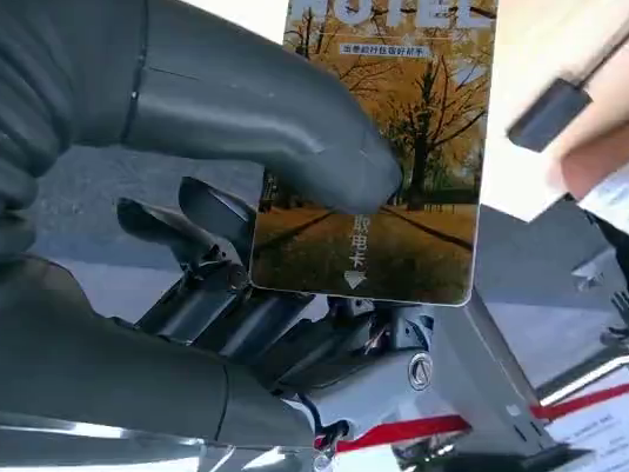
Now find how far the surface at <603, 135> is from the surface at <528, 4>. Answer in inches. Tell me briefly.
The distance from the surface at <528, 4> to the surface at <603, 135> is 9.0 in.
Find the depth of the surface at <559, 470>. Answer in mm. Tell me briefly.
Relative to the camera, the surface at <559, 470> sits at a depth of 1109 mm.
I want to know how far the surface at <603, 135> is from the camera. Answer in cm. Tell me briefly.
In camera coordinates, the surface at <603, 135> has a depth of 50.8 cm.
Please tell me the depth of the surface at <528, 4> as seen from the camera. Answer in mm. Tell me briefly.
The camera is separated from the surface at <528, 4> by 349 mm.
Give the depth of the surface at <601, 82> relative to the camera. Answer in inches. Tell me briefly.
The depth of the surface at <601, 82> is 17.3 in.
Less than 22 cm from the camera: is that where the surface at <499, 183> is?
No
